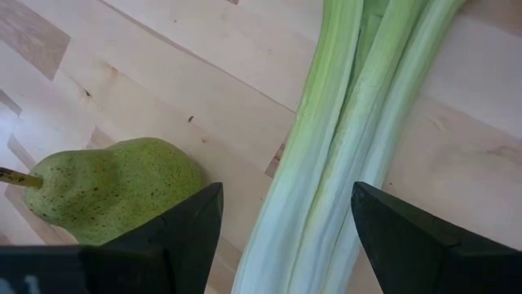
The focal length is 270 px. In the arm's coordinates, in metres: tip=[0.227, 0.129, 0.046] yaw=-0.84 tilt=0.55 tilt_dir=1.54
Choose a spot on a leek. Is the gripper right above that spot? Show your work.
Leek: at (342, 155)
Going straight down, the gripper lands at: (302, 185)
Offset right in the picture ≈ 0.018 m
Offset up in the picture ≈ 0.014 m
Picture right, in the arm's axes = (cos(yaw), sin(yaw)) = (cos(-0.84), sin(-0.84)) = (0.667, -0.745)
Picture up, in the arm's axes = (-sin(yaw), cos(yaw)) = (0.745, 0.667)
Move = offset right * picture right + offset up * picture up = 0.018 * (0.667, -0.745) + 0.014 * (0.745, 0.667) = (0.022, -0.004) m
New position = tip + move = (0.227, 0.129) + (0.022, -0.004) = (0.249, 0.125) m
Length of the move = sqrt(0.022^2 + (-0.004)^2) = 0.022 m
Lined up (within 0.02 m)? 0.022 >= 0.02, so no
